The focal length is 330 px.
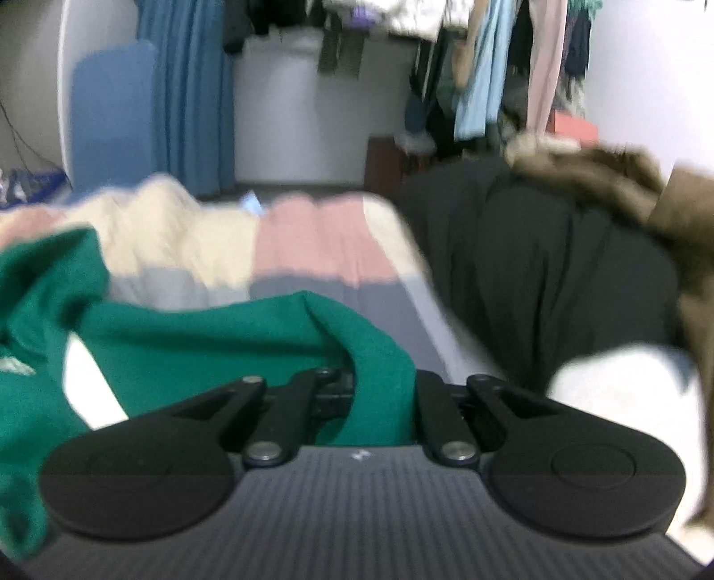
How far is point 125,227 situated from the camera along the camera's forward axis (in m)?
0.378

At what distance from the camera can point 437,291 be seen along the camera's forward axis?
35.7 cm

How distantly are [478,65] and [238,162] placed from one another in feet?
5.540

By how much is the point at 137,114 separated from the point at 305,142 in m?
1.370

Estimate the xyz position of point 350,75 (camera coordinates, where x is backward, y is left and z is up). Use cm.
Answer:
(-148.3, 7.6, 106.5)

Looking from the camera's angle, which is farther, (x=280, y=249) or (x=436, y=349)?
(x=280, y=249)

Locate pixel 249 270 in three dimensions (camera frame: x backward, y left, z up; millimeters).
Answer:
(-342, 123, 12)

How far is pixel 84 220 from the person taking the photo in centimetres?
37.6

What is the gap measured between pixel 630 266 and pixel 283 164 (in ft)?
7.527

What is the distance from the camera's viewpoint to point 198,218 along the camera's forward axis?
42.2 centimetres

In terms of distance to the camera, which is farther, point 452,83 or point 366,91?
point 366,91

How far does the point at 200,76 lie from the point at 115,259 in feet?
5.839

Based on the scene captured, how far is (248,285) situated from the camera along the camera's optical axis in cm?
32.1

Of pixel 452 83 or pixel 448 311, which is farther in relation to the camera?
pixel 452 83

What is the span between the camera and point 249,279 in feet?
1.083

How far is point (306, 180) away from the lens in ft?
7.528

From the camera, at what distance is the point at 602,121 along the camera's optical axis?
1.368 meters

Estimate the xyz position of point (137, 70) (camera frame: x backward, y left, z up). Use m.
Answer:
(-0.811, 0.828, 0.768)

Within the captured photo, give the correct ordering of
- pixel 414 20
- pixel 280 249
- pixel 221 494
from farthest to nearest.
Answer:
pixel 414 20 → pixel 280 249 → pixel 221 494

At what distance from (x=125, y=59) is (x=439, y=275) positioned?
1320 millimetres

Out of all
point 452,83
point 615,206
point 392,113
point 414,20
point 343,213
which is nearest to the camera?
point 615,206

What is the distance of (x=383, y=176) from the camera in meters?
2.027

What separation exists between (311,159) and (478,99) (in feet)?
4.344
